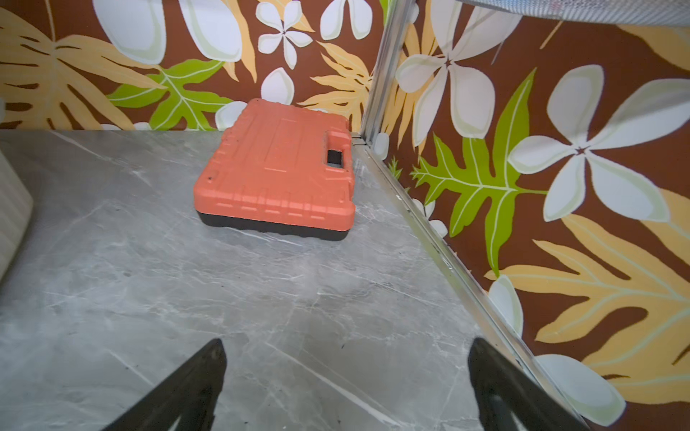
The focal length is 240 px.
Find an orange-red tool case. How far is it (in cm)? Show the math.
Location: (276, 174)
Opposite edges: (214, 153), (353, 172)
Size in the image = √((353 - 214)² + (172 - 153)²) = 140 px
True size ≈ 18.3 cm
Depth = focal length · true size / size in the image = 240 · 18.3 / 140 = 31.4 cm
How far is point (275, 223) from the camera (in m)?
0.293
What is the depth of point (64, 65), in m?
0.353
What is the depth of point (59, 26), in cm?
32.9
